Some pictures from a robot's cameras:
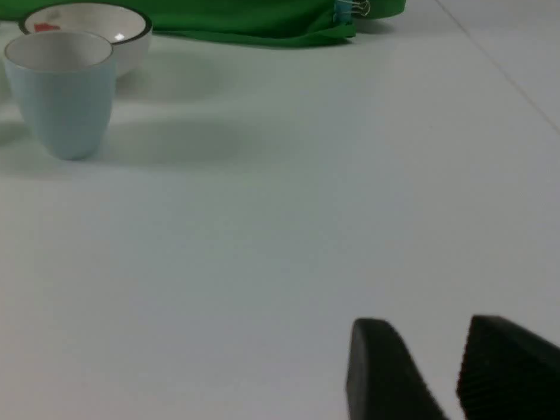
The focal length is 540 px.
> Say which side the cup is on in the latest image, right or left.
left
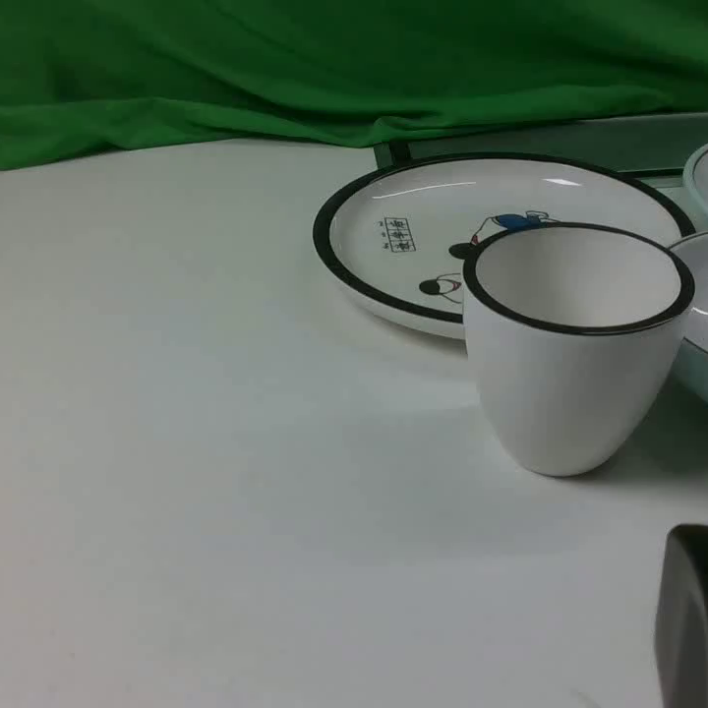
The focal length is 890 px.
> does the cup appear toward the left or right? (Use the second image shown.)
right
